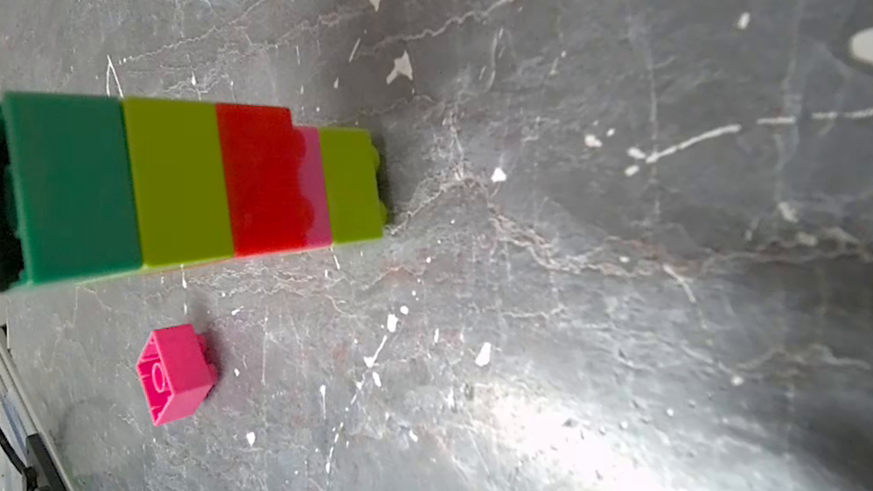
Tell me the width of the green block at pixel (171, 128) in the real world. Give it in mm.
19mm.
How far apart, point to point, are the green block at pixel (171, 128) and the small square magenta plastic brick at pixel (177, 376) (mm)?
172mm.
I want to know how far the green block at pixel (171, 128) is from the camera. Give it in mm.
121mm.
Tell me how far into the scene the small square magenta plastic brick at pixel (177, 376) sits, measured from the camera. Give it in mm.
264mm.
